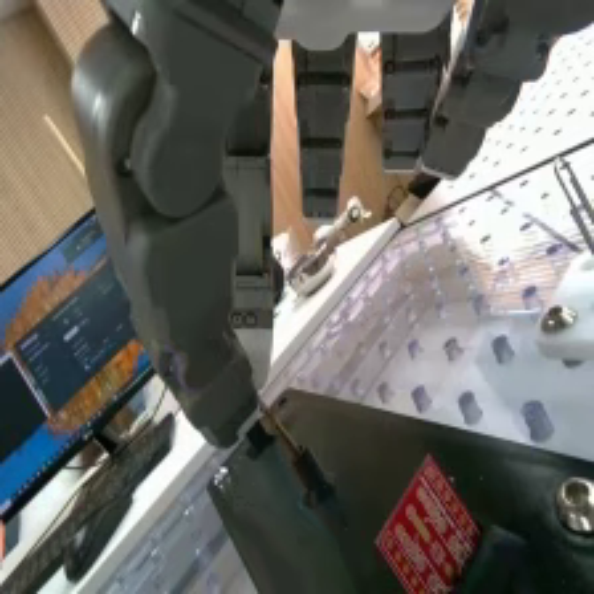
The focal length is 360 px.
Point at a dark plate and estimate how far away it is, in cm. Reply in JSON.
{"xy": [364, 457], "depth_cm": 13.4}
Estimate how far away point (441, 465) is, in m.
0.11
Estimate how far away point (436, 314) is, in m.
0.19
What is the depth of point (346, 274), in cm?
66.9
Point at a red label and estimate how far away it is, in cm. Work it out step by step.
Pixel: (428, 531)
Edge pixels: (393, 509), (470, 555)
Span in pixels = √((470 - 393)² + (555 - 509)²) = 90 px
True span ≈ 2.0 cm
Distance from the camera = focal length × true span / span in pixels = 360 × 2.0 / 90 = 8.0 cm
